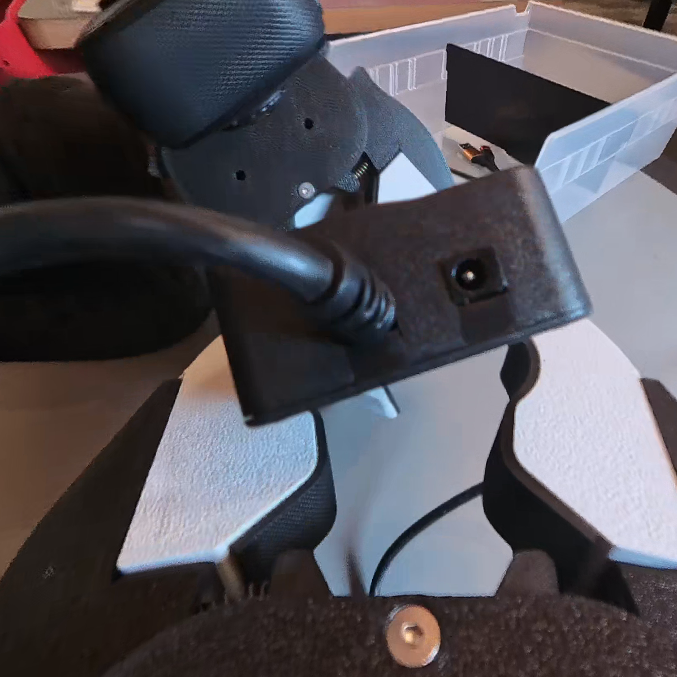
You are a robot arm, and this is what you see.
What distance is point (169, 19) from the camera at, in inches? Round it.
3 inches.
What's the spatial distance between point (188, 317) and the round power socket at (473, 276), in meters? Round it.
0.25 meters.
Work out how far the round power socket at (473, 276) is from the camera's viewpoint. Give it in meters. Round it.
0.07 meters.
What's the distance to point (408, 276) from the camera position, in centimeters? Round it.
7 centimeters.
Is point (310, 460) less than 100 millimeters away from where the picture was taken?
Yes.
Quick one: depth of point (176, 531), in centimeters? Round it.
7 centimeters.
